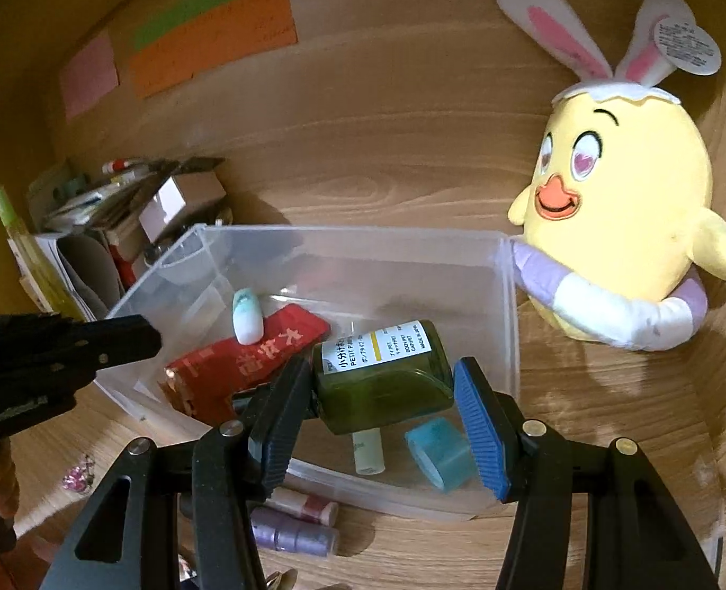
> How far off is the spot at pixel (290, 538) from whoever took this picture? (Unit: cm)
12.6
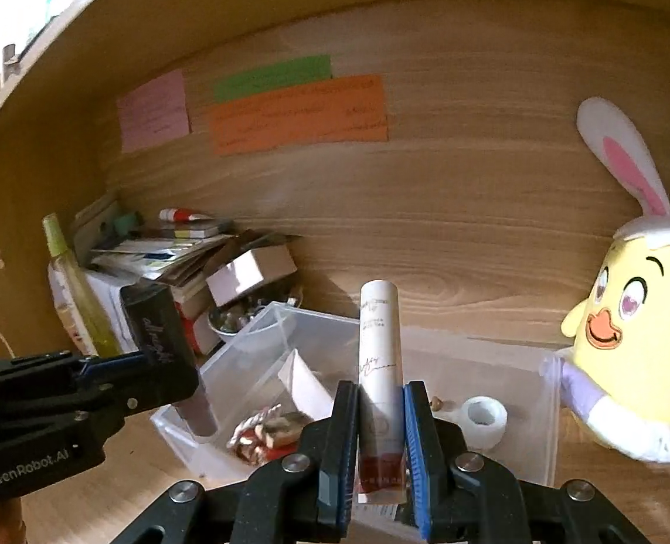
> How far off is the spot at pixel (511, 293) from whoever took this picture? (Unit: cm)
33.2
